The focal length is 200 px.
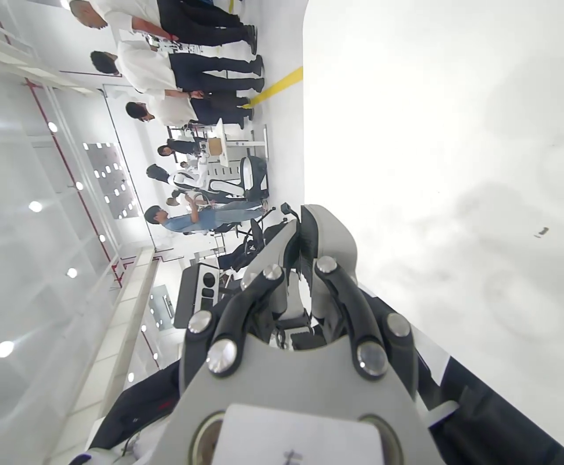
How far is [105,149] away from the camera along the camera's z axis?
4.801m

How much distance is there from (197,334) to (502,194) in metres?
0.288

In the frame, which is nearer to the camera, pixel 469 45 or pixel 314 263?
pixel 314 263

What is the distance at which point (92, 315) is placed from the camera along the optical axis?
404.1 centimetres

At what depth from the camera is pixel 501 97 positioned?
0.193 m

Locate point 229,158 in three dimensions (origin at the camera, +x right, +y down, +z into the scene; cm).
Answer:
(-114.6, -96.5, 322.1)

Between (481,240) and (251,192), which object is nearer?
(481,240)

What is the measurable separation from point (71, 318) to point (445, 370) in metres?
5.756

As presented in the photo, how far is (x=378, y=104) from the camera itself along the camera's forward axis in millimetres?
318

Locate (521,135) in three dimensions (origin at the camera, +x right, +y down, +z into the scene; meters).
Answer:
(0.210, -0.077, 0.185)

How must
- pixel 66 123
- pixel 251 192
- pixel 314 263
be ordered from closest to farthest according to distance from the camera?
pixel 314 263 < pixel 251 192 < pixel 66 123

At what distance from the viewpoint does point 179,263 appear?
557.8cm

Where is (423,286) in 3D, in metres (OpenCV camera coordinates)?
(0.191, 0.107, 0.301)

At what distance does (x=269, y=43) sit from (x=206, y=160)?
156.9 cm

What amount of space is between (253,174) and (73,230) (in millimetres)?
4372

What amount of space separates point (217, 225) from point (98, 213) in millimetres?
4065

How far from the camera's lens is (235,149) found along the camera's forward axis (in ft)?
10.369

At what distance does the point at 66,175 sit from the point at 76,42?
2.833 m

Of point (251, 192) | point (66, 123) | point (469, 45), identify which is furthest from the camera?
point (66, 123)

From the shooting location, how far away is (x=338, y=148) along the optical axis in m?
0.427

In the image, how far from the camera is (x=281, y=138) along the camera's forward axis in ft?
7.714

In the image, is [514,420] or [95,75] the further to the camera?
[95,75]

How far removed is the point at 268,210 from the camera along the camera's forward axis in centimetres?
308.6
